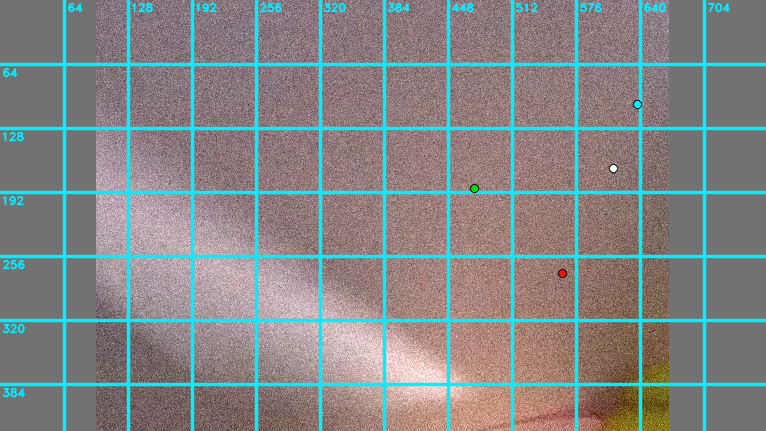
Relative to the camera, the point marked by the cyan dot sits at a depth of 107 mm.
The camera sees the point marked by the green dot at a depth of 96 mm.
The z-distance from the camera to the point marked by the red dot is 104 mm.
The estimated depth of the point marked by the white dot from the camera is 106 mm.
